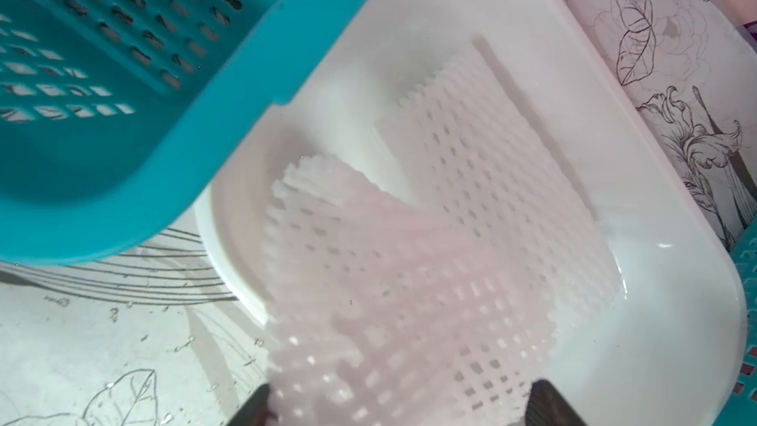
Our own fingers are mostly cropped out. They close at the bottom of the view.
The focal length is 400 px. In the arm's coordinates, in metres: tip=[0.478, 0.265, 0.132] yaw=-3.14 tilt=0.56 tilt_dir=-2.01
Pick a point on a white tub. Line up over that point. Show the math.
White tub: pixel (671, 323)
Where the gripper would land: (347, 293)
Gap right in the picture ≈ 0.169 m
Gap up in the picture ≈ -0.014 m
Picture right, in the arm's axes = (cos(yaw), sin(yaw)) = (cos(-3.14), sin(-3.14)) = (-1.000, -0.002)
Picture up, in the arm's axes = (-sin(yaw), cos(yaw)) = (0.002, -1.000)
Move = gap right * picture right + gap up * picture up = 0.169 * (-1.000, -0.002) + (-0.014) * (0.002, -1.000) = (-0.169, 0.014) m
New position = tip + move = (0.478, 0.265) + (-0.169, 0.014) = (0.309, 0.279) m
Length of the move = sqrt((-0.169)^2 + 0.014^2) = 0.170 m
Lined up before moving (within 0.02 m)? 0.170 >= 0.02, so no
